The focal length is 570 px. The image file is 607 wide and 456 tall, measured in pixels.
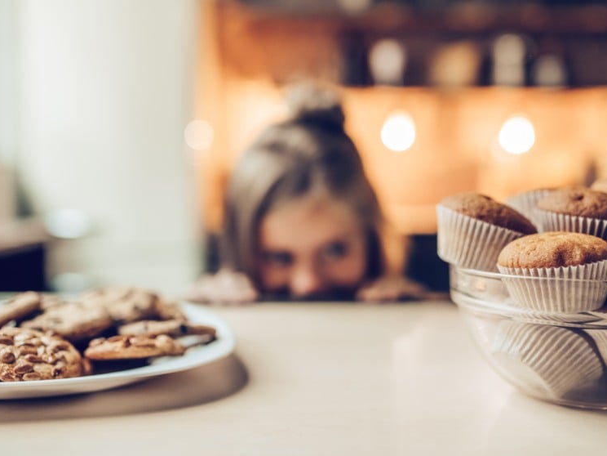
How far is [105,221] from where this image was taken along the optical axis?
309 cm

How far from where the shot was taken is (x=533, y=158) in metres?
3.30

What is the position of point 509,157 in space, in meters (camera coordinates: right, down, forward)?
(1.20, -0.41, 3.29)

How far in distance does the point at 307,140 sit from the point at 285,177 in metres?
0.13

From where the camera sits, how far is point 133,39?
3085 millimetres

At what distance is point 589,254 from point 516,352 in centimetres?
10

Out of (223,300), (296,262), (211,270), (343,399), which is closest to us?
(343,399)

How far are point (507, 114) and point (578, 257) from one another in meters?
3.11

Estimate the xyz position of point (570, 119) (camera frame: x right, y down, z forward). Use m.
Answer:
(1.56, -0.63, 3.30)

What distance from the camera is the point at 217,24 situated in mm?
3027

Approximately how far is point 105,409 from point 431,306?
0.62 meters

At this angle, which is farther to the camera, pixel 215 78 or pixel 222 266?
pixel 215 78

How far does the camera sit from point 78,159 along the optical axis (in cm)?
305

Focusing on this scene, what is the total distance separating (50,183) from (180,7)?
1.18 m

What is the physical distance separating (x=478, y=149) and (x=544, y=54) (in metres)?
0.63

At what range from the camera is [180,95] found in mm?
3127

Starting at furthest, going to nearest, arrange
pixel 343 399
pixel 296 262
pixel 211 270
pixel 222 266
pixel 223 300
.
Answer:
pixel 211 270 > pixel 222 266 > pixel 296 262 > pixel 223 300 > pixel 343 399

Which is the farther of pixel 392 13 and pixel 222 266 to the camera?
pixel 392 13

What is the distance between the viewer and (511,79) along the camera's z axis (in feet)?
10.2

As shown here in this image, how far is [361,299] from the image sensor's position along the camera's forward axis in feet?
3.42

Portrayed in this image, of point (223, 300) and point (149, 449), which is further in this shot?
point (223, 300)

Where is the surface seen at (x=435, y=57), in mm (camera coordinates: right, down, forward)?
(740, -955, 3183)

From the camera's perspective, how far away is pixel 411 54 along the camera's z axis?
3.20 m
